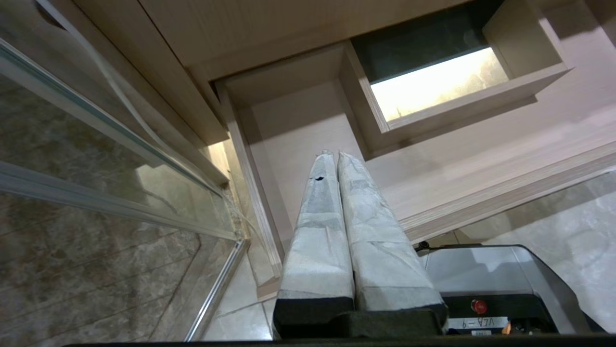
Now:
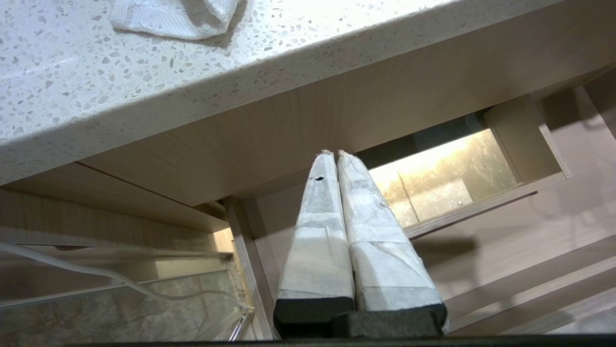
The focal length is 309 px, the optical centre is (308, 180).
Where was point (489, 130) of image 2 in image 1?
[489, 49]
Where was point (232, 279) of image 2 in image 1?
[227, 206]
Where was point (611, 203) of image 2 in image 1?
[612, 110]
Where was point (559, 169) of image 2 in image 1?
[559, 60]
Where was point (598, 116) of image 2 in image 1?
[599, 27]
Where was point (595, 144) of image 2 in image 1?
[595, 55]
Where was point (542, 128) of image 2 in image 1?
[542, 21]
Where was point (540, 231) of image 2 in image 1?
[540, 137]
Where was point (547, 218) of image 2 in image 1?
[548, 125]
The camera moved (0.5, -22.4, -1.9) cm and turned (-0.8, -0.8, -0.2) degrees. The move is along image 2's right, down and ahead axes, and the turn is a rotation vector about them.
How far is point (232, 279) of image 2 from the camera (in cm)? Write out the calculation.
Same point in image 1: (227, 206)
Lens distortion: small
Without the rotation = (227, 206) rotated by (0.8, 0.8, 0.2) degrees = (232, 201)
Parallax in y = 201 − 279 = -78 px
Pixels from centre = 201 − 180 = 21 px
Depth = (focal length × move down − pixels from centre × move ahead) ÷ parallax = (309 × (-22.4) − 21 × (-1.9)) ÷ (-78) = (-6921.6 − (-39.9)) ÷ (-78) = -6881.7 ÷ (-78) = 88.2 cm
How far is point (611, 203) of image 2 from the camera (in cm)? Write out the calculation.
Same point in image 1: (612, 110)
Lens distortion: small
Without the rotation = (612, 110) rotated by (0.8, 0.8, 0.2) degrees = (622, 106)
Parallax in y = 106 − 203 = -97 px
Pixels from centre = 106 − 180 = -74 px
Depth = (focal length × move down − pixels from centre × move ahead) ÷ parallax = (309 × (-22.4) − (-74) × (-1.9)) ÷ (-97) = (-6921.6 − 140.6) ÷ (-97) = -7062.2 ÷ (-97) = 72.8 cm
